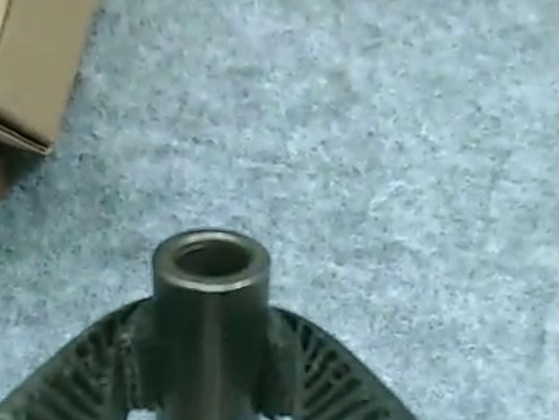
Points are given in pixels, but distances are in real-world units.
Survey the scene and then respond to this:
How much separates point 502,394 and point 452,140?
0.204 feet

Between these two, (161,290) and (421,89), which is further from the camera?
(421,89)

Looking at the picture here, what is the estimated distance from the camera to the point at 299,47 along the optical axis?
179 mm

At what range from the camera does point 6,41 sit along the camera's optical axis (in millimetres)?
132

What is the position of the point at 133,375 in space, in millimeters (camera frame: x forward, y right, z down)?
(110, -23, 26)

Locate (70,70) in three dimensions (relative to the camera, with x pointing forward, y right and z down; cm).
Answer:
(17.0, -5.2, -3.4)

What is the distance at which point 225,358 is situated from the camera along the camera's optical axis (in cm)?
11.1

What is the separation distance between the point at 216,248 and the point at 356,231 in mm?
63

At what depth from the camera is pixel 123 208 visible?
0.17 metres

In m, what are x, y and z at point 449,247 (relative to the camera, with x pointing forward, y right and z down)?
(0.174, 0.042, 0.009)

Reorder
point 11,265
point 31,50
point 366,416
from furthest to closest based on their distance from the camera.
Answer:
point 11,265 > point 31,50 > point 366,416

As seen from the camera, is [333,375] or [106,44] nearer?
[333,375]

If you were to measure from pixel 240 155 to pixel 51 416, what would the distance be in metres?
0.10

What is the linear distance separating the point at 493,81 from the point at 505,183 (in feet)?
0.09

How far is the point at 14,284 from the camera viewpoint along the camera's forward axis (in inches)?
6.84

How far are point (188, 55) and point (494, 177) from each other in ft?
0.27

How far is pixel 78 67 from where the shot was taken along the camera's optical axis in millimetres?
176

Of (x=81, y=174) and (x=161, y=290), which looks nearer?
(x=161, y=290)

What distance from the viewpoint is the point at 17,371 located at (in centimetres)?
17.2

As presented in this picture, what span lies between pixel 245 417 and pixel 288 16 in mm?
105

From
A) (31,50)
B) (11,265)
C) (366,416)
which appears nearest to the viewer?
(366,416)

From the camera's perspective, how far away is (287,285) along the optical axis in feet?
0.57

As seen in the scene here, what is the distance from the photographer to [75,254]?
174 mm
